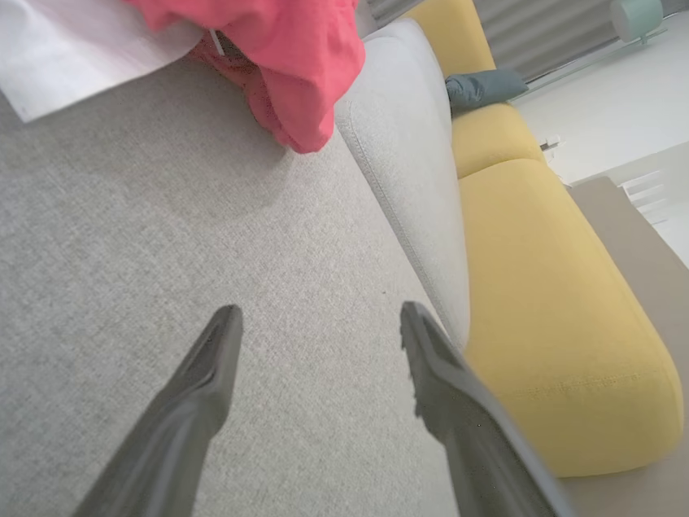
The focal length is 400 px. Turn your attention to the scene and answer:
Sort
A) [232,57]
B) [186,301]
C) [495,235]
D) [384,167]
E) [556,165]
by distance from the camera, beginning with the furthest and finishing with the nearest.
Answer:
[556,165], [495,235], [384,167], [232,57], [186,301]

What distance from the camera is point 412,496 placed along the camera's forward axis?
26.3 centimetres

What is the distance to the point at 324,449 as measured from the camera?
7.96 inches

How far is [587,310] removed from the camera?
831 mm

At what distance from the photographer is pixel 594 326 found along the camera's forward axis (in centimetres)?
78.9

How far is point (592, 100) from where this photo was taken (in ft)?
8.223

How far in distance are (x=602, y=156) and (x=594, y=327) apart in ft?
4.814

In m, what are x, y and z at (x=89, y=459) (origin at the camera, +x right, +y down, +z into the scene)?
(-0.078, 0.062, 0.113)

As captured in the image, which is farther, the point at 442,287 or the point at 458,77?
the point at 458,77

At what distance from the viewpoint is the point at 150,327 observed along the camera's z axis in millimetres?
142

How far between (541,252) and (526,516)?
110.1cm

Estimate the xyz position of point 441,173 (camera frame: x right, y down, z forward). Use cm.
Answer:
(22.5, -19.9, 95.8)

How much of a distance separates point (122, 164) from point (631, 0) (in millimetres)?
3583

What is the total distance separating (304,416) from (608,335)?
76.6cm

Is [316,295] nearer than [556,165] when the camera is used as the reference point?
Yes

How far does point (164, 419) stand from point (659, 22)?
3.709 m

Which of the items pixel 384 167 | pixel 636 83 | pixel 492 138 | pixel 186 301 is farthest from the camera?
pixel 636 83

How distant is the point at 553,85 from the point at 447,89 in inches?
47.96

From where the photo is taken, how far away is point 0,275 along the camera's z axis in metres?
0.107

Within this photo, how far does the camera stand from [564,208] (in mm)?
1205

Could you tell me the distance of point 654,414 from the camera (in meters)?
0.709

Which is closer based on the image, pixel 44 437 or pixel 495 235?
pixel 44 437

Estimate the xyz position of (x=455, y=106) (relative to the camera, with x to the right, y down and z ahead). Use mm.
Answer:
(628, -868, 2359)
